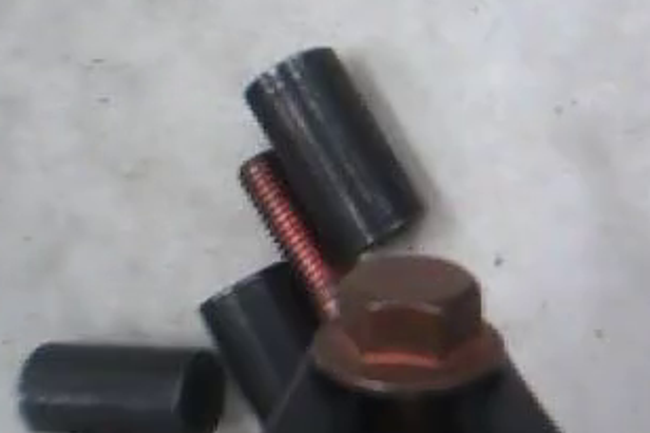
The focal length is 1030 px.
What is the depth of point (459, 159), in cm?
21.3
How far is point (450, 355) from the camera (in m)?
0.103
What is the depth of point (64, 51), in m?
0.236
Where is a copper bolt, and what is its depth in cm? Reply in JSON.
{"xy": [404, 313], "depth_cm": 10.2}
